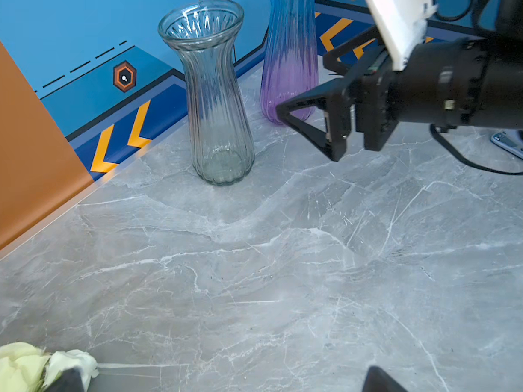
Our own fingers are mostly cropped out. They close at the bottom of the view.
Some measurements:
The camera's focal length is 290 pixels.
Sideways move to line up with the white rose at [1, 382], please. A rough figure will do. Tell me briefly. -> Probably 21 cm to the left.
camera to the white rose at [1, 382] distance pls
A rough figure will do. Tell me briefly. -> Somewhere near 27 cm.
